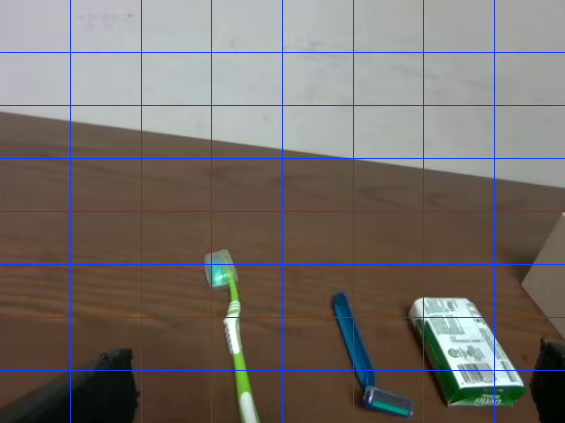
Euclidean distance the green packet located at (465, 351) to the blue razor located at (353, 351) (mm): 82
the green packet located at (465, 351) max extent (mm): 87
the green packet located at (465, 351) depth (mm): 304
